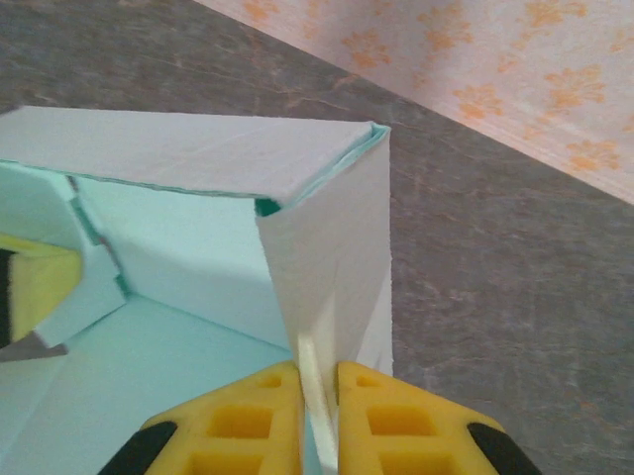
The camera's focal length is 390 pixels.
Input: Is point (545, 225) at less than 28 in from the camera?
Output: Yes
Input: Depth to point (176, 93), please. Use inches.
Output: 16.6 in
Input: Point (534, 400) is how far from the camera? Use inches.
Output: 13.7 in
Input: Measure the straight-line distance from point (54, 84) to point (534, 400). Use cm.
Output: 56.5 cm
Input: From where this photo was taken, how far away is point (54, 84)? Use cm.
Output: 40.1 cm
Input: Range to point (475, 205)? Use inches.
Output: 16.8 in
